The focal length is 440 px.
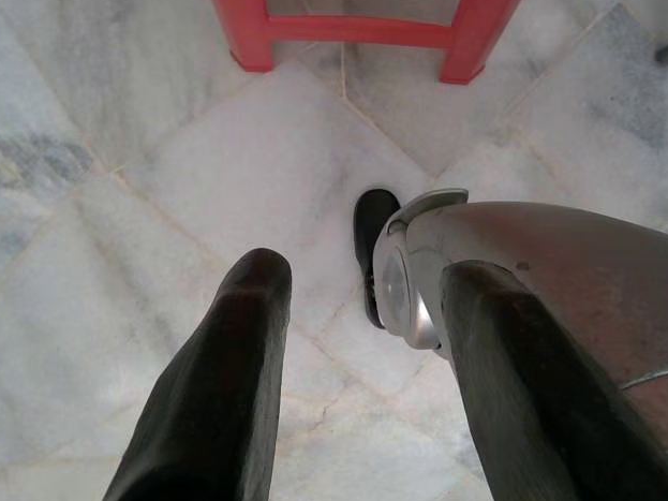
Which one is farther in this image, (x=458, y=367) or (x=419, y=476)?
(x=419, y=476)

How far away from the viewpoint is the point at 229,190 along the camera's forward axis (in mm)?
620

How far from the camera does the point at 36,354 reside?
26.10 inches

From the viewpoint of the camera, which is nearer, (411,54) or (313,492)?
(411,54)

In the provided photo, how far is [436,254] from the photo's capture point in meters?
0.239

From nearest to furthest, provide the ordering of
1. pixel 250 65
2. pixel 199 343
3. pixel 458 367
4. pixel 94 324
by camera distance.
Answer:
pixel 199 343
pixel 458 367
pixel 250 65
pixel 94 324

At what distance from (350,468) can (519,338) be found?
2.228 ft

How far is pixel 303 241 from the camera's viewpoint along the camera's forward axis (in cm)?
62.5

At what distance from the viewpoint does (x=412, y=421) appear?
0.652 metres

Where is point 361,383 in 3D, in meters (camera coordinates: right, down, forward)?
(0.042, 0.200, 0.648)

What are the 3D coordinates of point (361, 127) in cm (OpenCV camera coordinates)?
(3.9, -17.3, 60.5)

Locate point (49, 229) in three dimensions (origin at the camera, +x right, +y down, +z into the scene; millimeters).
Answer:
(-424, -32, 638)

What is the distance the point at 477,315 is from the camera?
0.266 ft

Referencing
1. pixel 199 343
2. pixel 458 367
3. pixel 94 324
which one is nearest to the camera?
pixel 199 343

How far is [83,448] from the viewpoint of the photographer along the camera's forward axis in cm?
67.8

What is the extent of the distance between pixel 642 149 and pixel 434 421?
19.46 inches

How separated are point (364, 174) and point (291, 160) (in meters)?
0.105

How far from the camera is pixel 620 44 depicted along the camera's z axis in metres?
0.591

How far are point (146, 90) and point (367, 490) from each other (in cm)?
68.5

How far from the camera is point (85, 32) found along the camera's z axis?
60.4 centimetres

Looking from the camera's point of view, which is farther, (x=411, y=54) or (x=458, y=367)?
(x=411, y=54)

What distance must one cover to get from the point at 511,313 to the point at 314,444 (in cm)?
66.0

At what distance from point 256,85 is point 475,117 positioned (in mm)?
310
